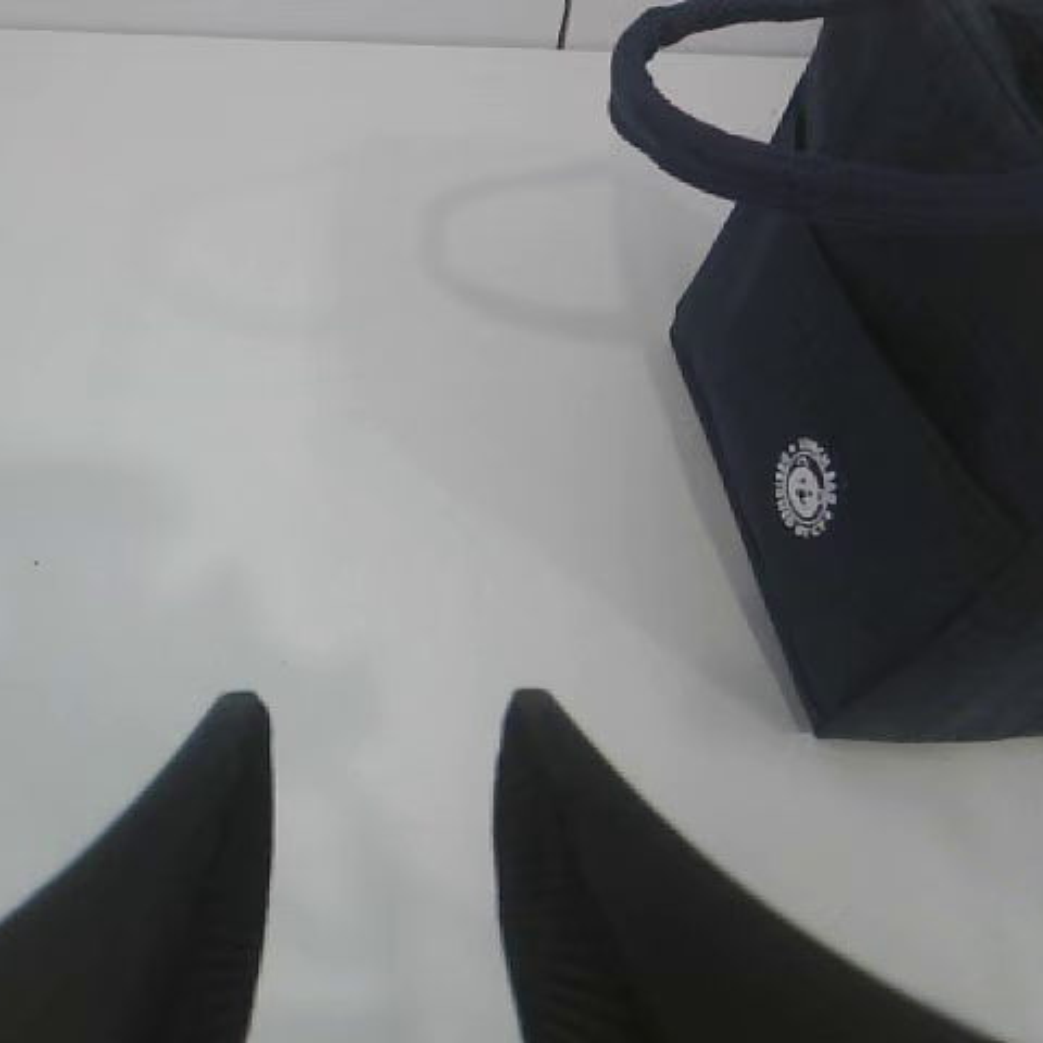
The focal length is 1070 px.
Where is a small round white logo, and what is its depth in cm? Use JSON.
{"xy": [811, 489], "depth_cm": 27.6}
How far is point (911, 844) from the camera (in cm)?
27.1
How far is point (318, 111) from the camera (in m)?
0.47
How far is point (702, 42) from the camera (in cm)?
51.6
